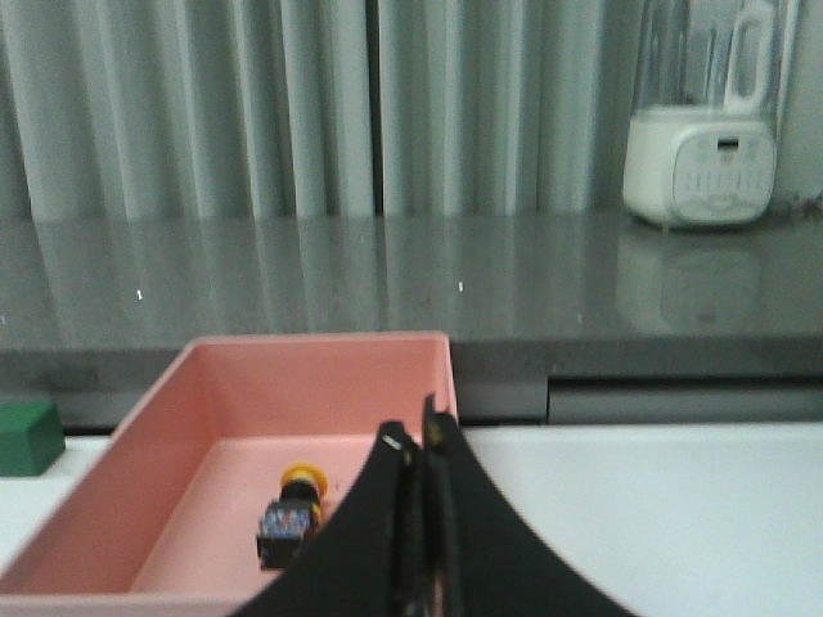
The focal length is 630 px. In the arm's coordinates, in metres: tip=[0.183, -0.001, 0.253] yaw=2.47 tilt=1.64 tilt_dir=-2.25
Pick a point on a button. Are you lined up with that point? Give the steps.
Button: at (292, 516)
Spot straight below the gripper: below the image
Error right in the image ≈ -0.099 m
Error up in the image ≈ 0.287 m
Image right, in the arm's axes = (cos(yaw), sin(yaw)) = (cos(2.47), sin(2.47)) = (-0.783, 0.622)
Image up, in the arm's axes = (-sin(yaw), cos(yaw)) = (-0.622, -0.783)
Move = error right × image right + error up × image up = -0.099 × (-0.783, 0.622) + 0.287 × (-0.622, -0.783) = (-0.101, -0.286) m
New position = tip + move = (0.183, -0.001) + (-0.101, -0.286) = (0.082, -0.287) m
Distance to move = √((-0.101)² + (-0.286)²) = 0.303 m
Lined up (within 0.02 m)? 0.303 ≥ 0.02, so no
